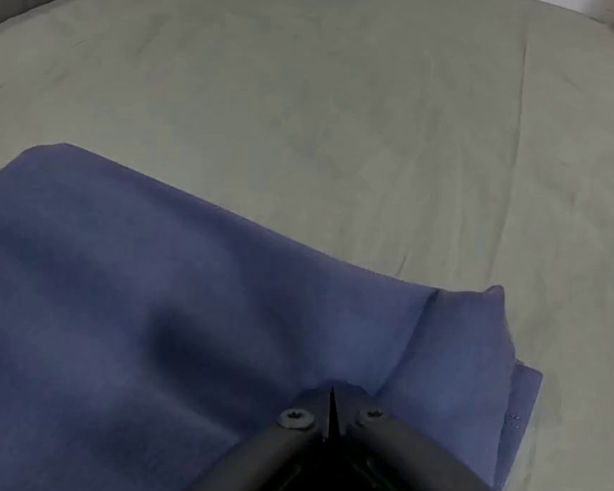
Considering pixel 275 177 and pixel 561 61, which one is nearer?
pixel 275 177

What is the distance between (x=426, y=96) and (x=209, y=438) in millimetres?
270

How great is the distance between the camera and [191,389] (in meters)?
0.117

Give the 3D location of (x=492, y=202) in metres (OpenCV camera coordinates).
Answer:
(0.096, -0.021, 0.195)

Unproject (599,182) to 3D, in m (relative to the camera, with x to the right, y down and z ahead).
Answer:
(0.185, -0.037, 0.210)

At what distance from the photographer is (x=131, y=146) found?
23.5 centimetres

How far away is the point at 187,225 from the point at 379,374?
0.273ft

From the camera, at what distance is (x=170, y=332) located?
0.125 m

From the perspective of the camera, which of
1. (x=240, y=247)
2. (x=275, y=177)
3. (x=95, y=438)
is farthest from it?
(x=275, y=177)

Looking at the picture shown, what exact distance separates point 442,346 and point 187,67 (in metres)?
0.318

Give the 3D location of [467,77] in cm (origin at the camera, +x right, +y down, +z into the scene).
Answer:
(14.0, -14.7, 31.6)

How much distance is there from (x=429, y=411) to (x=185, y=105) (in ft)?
0.834

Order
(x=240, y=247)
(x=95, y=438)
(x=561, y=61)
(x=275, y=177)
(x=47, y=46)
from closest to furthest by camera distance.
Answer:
(x=95, y=438)
(x=240, y=247)
(x=275, y=177)
(x=561, y=61)
(x=47, y=46)

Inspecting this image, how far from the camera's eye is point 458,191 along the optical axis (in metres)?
0.202

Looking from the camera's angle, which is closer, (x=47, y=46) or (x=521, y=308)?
(x=521, y=308)

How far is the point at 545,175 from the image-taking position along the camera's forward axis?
0.702 feet

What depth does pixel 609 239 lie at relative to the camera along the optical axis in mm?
175

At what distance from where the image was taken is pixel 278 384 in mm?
118

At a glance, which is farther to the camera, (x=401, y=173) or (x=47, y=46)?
(x=47, y=46)

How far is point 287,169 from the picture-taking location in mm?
214

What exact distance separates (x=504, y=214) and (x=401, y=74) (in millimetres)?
180

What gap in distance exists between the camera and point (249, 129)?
0.246 m

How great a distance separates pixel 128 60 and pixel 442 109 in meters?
0.303
